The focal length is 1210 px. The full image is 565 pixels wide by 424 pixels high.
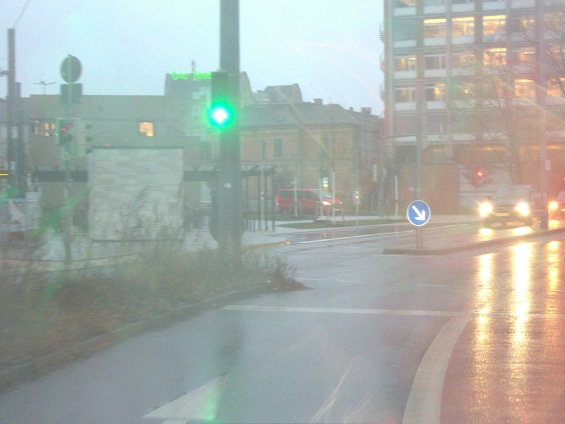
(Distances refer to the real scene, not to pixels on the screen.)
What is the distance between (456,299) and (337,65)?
19.9 feet

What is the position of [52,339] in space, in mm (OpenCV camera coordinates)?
(-1972, 1083, 10360)

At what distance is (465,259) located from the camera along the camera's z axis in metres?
28.1

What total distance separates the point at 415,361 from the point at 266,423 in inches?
815

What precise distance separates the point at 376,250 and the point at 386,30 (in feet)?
16.7

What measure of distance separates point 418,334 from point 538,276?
3.07m

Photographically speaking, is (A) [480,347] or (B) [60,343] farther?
(A) [480,347]

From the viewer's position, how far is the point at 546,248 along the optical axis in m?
27.9

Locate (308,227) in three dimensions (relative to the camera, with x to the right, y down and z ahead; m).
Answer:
(0.60, 0.36, 28.45)

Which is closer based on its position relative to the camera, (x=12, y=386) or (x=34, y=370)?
(x=12, y=386)

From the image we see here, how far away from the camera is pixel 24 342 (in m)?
9.81

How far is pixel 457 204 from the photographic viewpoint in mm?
28133

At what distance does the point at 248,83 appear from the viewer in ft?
60.6

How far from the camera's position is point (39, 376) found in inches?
375

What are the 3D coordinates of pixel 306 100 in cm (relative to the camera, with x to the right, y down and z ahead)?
(56, -259, 2844)

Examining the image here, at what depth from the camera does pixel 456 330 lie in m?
28.0

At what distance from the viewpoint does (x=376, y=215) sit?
28.4 m

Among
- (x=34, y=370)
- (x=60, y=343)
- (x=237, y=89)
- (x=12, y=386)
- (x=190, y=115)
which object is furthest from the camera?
(x=190, y=115)

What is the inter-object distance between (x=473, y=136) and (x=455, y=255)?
277 cm

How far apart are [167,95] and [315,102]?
46.9m

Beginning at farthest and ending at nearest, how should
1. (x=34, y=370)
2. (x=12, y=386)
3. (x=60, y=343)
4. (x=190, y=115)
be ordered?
(x=190, y=115), (x=60, y=343), (x=34, y=370), (x=12, y=386)

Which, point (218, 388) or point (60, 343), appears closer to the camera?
point (218, 388)

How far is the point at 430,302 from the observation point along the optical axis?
2825 centimetres
